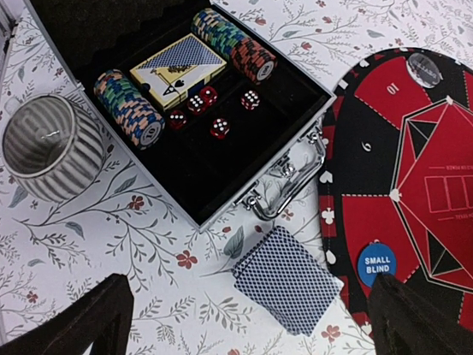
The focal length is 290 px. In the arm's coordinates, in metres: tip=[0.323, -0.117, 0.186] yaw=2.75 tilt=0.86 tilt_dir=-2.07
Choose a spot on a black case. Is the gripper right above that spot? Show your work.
Black case: pixel (110, 4)
Spot straight below the gripper: (228, 276)
Offset right in the image ≈ -0.130 m
Offset up in the image ≈ 0.238 m
Image right, in the arm's axes = (cos(yaw), sin(yaw)) = (cos(2.75), sin(2.75)) = (-0.924, 0.382)
Image up, in the arm's axes = (-sin(yaw), cos(yaw)) = (-0.382, -0.924)
Move = offset right × image right + offset up × image up = -0.130 × (-0.924, 0.382) + 0.238 × (-0.382, -0.924) = (0.029, -0.270) m
New position = tip + move = (0.323, -0.117) + (0.029, -0.270) = (0.352, -0.387) m
Distance to move = √(0.029² + (-0.270)²) = 0.272 m
Lined up (within 0.02 m)? 0.272 ≥ 0.02, so no
